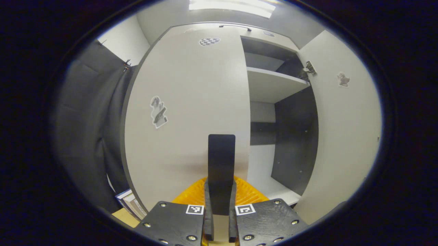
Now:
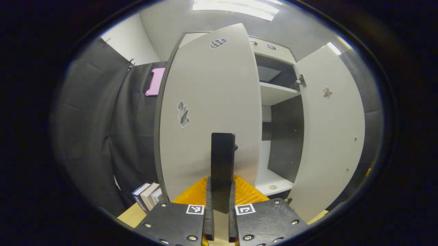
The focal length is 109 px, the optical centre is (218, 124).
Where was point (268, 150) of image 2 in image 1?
[272, 156]
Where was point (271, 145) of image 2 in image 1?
[275, 150]
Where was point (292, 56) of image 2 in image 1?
[294, 44]
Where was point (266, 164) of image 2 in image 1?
[269, 172]
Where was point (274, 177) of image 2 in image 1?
[278, 188]
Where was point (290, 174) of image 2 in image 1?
[297, 185]
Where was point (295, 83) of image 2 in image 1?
[302, 72]
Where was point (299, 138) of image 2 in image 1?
[310, 141]
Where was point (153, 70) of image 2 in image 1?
hidden
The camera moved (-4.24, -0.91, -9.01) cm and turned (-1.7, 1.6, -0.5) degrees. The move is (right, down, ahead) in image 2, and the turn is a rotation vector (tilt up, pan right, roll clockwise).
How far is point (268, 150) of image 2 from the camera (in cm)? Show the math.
Same point in image 1: (272, 156)
Lens distortion: too large to triangulate
Depth by eye ~ 57.4 cm
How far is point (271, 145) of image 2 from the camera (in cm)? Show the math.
Same point in image 1: (275, 150)
Lens distortion: too large to triangulate
Depth by eye ~ 56.7 cm
